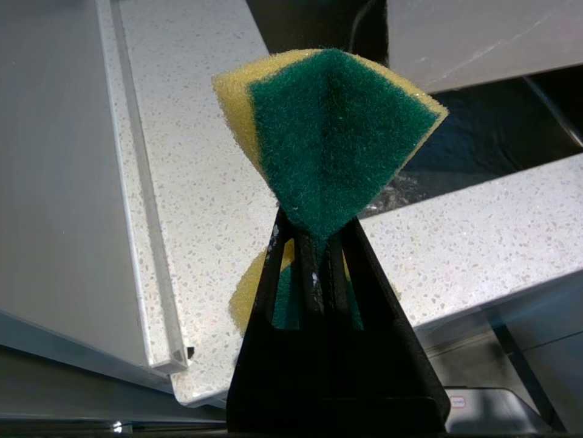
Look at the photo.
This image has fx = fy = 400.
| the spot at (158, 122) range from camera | 16.4 in. |
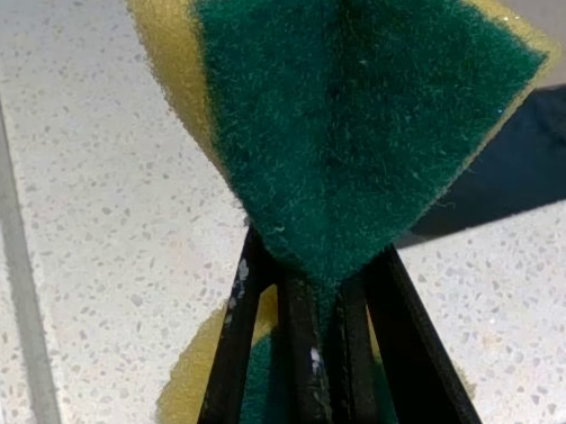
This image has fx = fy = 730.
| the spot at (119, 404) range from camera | 12.4 in. |
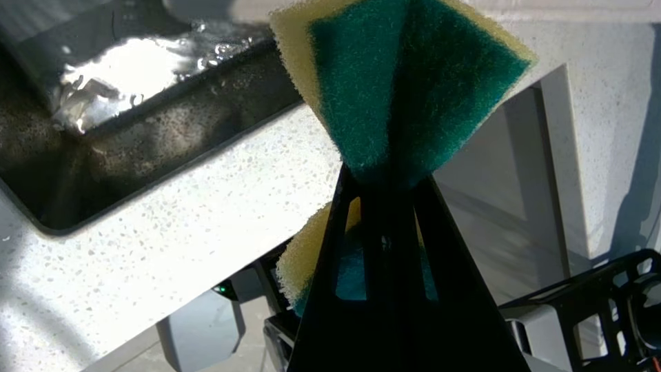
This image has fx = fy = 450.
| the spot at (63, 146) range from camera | 18.0 in. |
